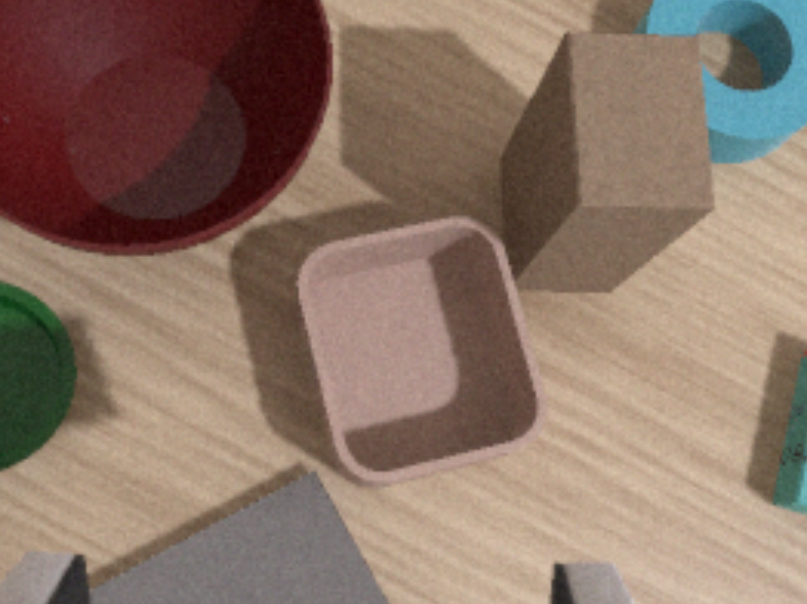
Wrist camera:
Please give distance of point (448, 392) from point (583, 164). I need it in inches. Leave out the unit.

3.4

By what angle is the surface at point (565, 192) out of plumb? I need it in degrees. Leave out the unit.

1

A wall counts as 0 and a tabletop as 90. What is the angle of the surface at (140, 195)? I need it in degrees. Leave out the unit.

90

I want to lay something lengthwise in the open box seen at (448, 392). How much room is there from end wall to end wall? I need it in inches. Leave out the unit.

2.4

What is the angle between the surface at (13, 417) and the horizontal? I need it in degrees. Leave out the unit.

0

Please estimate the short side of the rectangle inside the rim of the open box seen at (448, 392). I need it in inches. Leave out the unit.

2.1

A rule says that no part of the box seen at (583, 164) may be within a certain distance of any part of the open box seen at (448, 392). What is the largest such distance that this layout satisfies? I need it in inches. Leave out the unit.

0.2

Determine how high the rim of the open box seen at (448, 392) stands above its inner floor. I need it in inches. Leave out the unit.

1.0

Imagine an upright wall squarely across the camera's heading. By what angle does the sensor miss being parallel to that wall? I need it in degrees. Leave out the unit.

74

